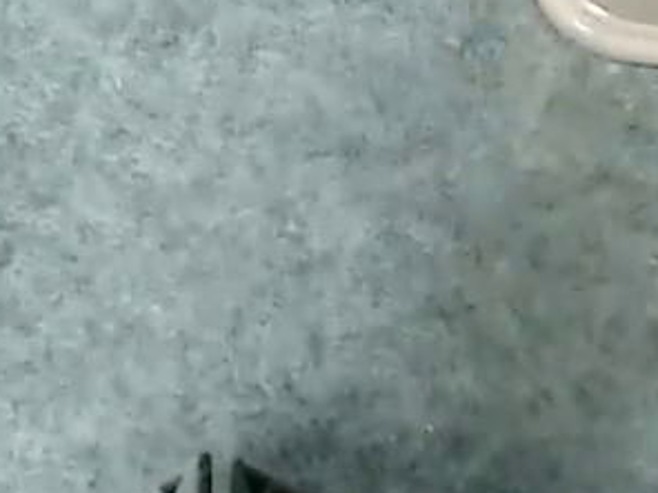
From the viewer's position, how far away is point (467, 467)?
0.540 ft

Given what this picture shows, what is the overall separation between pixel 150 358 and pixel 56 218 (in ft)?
0.088

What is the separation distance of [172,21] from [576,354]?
8.7cm

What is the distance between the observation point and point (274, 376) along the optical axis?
0.536 feet

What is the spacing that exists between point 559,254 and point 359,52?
0.157 feet

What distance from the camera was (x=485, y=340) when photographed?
16.9 centimetres

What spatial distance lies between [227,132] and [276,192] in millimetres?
13

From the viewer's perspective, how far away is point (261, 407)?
0.162 meters

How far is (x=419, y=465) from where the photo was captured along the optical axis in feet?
0.537

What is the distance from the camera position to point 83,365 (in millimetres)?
156

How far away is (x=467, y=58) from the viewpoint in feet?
0.580

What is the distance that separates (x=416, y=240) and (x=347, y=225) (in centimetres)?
1.2

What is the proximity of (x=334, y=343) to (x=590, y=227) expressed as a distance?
4.8cm

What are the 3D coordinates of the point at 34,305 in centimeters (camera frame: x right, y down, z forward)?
(-4.6, 0.9, 15.7)

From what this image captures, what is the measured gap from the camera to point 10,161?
160 mm

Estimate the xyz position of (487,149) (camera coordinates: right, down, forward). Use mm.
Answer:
(27, -16, 174)

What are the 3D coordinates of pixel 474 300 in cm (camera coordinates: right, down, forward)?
(2.4, 0.9, 17.0)

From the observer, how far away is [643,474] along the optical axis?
168 millimetres
